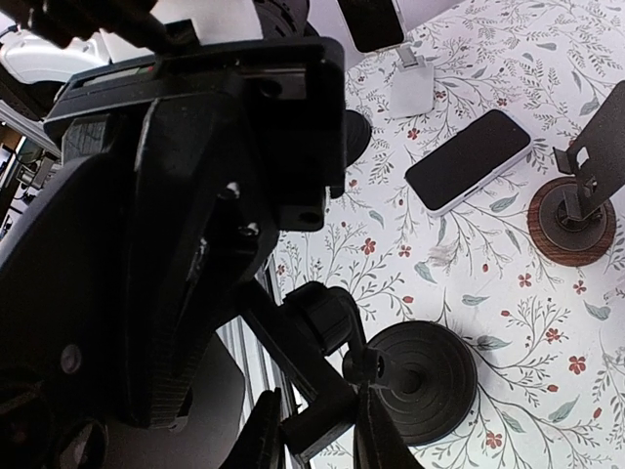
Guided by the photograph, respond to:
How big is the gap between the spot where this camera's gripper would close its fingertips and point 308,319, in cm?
2.7

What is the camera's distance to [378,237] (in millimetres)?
378

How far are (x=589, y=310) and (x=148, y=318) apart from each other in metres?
0.32

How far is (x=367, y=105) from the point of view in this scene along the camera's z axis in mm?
487

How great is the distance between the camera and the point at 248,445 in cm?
6.2

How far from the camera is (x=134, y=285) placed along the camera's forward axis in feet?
0.21

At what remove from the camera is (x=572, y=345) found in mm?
214

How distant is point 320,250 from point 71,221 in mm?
373

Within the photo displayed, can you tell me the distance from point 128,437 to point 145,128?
0.07 meters

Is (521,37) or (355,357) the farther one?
(521,37)

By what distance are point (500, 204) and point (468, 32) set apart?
323mm

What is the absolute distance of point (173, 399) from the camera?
0.07 meters

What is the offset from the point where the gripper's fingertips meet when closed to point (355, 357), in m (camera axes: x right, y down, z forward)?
(0.014, -0.006, 0.023)

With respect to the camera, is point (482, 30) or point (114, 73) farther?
point (482, 30)

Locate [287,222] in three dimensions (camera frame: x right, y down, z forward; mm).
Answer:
(-9, -4, 119)

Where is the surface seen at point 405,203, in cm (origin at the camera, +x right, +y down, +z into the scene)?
(10.7, -3.3, 37.6)

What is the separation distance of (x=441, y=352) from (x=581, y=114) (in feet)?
1.01

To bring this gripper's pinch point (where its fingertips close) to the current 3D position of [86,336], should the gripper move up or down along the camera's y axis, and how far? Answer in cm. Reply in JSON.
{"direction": "up", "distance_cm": 3.1}

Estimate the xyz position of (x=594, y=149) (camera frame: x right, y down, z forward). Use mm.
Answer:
(211, -63, 183)

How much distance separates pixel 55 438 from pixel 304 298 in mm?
84

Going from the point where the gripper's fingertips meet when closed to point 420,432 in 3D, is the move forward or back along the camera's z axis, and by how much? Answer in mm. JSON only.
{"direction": "forward", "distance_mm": 142}

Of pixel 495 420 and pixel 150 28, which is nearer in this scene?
pixel 150 28

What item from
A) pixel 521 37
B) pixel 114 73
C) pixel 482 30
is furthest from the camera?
pixel 482 30

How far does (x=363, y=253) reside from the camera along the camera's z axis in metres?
0.38

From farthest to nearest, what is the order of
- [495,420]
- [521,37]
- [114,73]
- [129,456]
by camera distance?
[521,37] → [495,420] → [114,73] → [129,456]

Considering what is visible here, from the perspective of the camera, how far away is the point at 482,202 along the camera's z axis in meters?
0.32

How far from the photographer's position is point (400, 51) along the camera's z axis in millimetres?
426
